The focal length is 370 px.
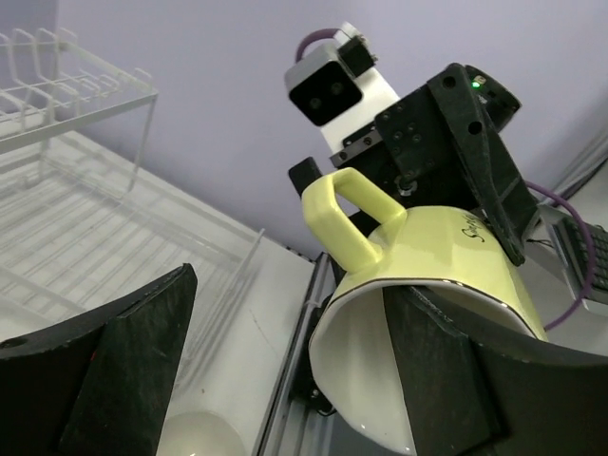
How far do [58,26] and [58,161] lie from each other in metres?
0.299

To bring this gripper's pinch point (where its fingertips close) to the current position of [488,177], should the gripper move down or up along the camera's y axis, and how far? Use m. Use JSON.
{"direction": "up", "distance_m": 0.045}

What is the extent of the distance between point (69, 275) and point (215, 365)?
25.1cm

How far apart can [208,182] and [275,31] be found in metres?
0.354

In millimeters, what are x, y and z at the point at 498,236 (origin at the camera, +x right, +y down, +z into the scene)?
(89, 3, 169)

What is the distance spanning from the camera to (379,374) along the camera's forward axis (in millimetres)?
160

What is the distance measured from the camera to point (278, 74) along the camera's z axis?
71.2cm

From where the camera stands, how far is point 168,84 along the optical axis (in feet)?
2.502

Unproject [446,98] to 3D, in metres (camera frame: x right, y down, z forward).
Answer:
(0.084, -0.077, 0.215)

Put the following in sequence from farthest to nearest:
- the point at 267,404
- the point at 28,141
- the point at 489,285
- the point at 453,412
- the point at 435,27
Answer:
the point at 435,27 > the point at 267,404 > the point at 28,141 > the point at 489,285 > the point at 453,412

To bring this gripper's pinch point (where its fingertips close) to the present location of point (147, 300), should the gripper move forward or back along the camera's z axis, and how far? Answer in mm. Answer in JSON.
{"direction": "back", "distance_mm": 43}

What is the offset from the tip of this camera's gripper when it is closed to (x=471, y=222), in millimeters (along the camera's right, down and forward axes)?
(85, -21, 25)

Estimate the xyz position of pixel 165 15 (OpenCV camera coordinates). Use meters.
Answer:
(-0.260, -0.408, 0.699)

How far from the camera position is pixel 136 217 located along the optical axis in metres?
0.691

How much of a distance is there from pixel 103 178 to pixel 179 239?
204mm

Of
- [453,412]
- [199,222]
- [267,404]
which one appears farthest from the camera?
[199,222]

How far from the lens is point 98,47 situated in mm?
752

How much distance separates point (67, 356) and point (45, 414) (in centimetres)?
1.0

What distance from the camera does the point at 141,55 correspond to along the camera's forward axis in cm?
74.4

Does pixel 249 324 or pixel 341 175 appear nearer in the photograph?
pixel 341 175

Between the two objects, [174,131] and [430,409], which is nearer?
[430,409]

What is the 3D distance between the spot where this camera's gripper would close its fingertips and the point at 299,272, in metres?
0.653

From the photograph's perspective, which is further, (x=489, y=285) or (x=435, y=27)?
(x=435, y=27)

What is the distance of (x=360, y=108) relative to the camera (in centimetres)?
26.5

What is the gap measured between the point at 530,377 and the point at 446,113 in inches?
7.52

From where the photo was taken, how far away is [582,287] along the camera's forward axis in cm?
57.6

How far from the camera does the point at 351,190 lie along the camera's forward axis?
0.168 m
